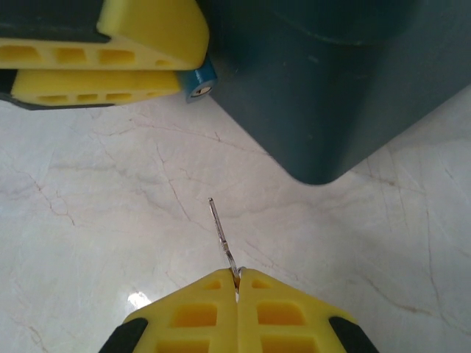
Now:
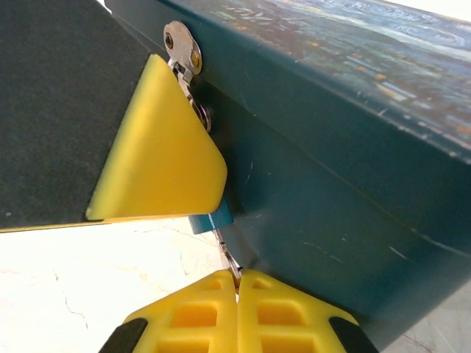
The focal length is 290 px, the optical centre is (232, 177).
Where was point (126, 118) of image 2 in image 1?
out of view
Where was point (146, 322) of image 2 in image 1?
on the gripper
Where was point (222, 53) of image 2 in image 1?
out of view
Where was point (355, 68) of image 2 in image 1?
out of view
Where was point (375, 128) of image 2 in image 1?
out of view
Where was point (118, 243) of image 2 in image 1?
[96, 148]
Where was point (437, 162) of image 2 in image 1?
out of view
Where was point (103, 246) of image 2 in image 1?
[81, 153]
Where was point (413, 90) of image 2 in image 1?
out of view
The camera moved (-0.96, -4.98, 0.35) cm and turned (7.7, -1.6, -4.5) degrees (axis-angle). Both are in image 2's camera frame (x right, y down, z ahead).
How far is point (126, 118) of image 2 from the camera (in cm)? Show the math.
Same point in image 1: out of view, so can't triangulate
Depth by eye ≈ 5.4 cm
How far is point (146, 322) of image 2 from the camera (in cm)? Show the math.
Same point in image 1: it moves with the camera, so can't triangulate
Depth by eye ≈ 6.3 cm
